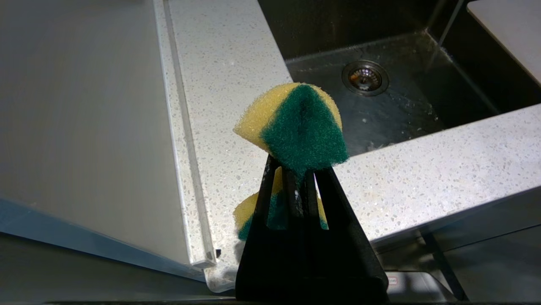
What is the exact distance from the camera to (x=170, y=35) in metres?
0.452

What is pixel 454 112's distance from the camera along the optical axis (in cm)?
64.2

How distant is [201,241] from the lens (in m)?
0.285

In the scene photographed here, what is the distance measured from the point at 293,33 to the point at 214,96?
1.193 ft

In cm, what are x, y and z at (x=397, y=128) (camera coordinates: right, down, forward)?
(29.0, -6.4, 62.5)

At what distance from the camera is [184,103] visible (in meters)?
0.383

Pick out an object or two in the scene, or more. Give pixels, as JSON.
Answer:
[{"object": "yellow-and-green sponge", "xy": [296, 123]}]

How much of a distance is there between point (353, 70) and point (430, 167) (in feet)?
1.482

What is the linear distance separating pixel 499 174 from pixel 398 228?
5.80 inches

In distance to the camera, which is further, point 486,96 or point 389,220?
point 486,96

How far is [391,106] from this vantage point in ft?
2.156

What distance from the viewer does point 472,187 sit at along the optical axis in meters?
0.313

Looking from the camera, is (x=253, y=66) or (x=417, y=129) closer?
(x=253, y=66)

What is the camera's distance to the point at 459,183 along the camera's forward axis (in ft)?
1.035

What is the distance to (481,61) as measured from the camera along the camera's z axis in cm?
64.7

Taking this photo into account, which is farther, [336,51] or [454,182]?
[336,51]

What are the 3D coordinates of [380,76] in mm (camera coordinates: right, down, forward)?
(280, -205, 702)

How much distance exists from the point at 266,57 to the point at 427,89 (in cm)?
46.4
